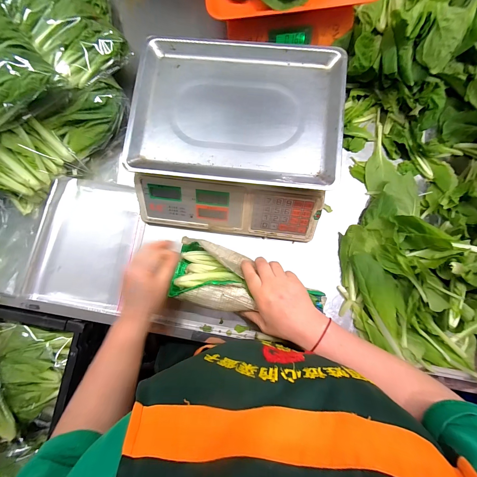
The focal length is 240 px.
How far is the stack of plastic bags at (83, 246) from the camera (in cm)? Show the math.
Edge pixels: (102, 183), (73, 307)
Physical size ≈ 24.9 cm
Size in the image = √((102 − 73)² + (307 − 183)²) = 127 px
Depth = focal length × physical size / size in the image = 240 × 24.9 / 127 = 47.1 cm
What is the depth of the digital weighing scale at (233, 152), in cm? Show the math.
Edge pixels: (124, 139), (342, 139)
Physical size ≈ 39.2 cm
Size in the image = 342 − 124 = 218 px
Depth = focal length × physical size / size in the image = 240 × 39.2 / 218 = 43.2 cm
